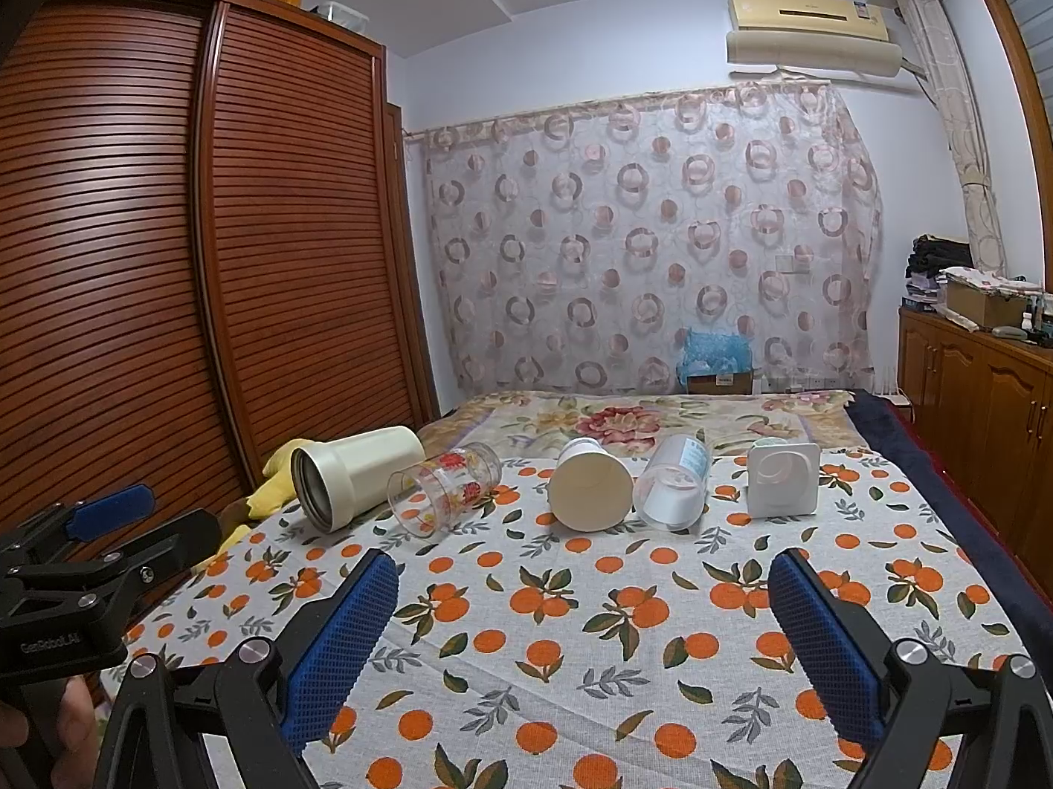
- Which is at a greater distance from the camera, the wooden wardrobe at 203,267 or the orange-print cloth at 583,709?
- the wooden wardrobe
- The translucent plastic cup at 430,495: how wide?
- 5.8 cm
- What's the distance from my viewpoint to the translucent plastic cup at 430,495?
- 36.8 cm
